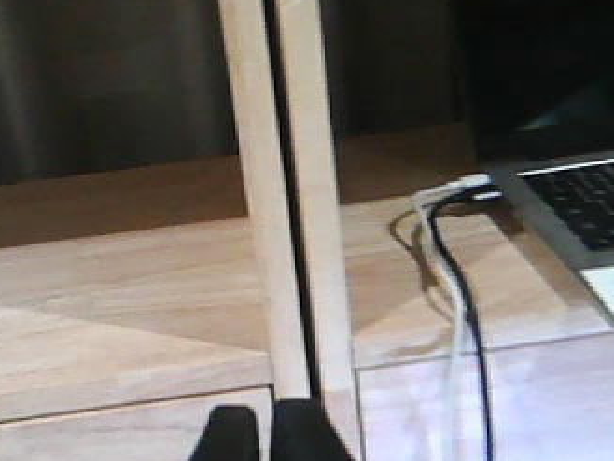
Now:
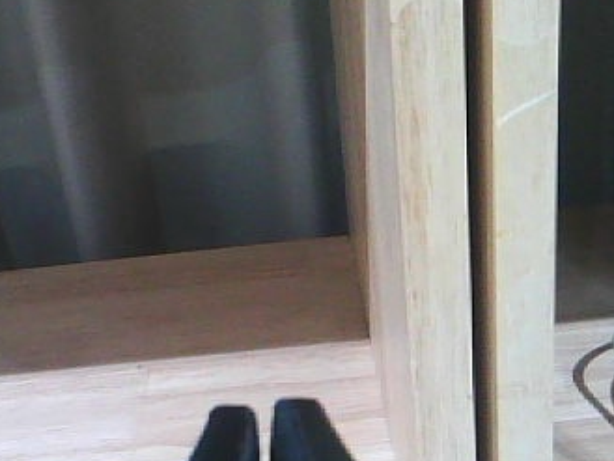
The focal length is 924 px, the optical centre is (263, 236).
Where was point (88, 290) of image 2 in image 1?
[34, 199]
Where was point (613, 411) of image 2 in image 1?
[410, 244]
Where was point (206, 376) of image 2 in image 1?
[128, 243]
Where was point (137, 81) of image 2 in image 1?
[69, 38]
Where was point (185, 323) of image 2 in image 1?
[111, 215]
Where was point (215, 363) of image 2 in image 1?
[133, 236]
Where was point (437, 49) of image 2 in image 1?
out of view
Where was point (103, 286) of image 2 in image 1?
[46, 196]
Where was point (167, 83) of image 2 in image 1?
[93, 39]
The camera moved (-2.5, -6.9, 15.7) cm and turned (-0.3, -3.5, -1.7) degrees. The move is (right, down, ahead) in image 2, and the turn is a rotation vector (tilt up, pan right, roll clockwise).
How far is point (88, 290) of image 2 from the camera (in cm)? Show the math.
Same point in image 1: (34, 199)
Lens distortion: small
Without the rotation = (34, 199) rotated by (0.3, 3.5, 1.7) degrees = (94, 189)
Shift in y = 189 − 290 = -101 px
Pixels from centre = 189 − 236 = -47 px
Depth = (focal length × move down − pixels from centre × move ahead) ÷ shift = (924 × (-6.9) − (-47) × 15.7) ÷ (-101) = (-6375.6 − (-737.9)) ÷ (-101) = -5637.7 ÷ (-101) = 55.8 cm
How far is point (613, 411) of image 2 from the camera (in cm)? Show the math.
Same point in image 1: (410, 244)
Lens distortion: small
Without the rotation = (410, 244) rotated by (0.3, 3.5, 1.7) degrees = (468, 244)
Shift in y = 244 − 411 = -167 px
Pixels from centre = 244 − 236 = 8 px
Depth = (focal length × move down − pixels from centre × move ahead) ÷ shift = (924 × (-6.9) − 8 × 15.7) ÷ (-167) = (-6375.6 − 125.6) ÷ (-167) = -6501.2 ÷ (-167) = 38.9 cm
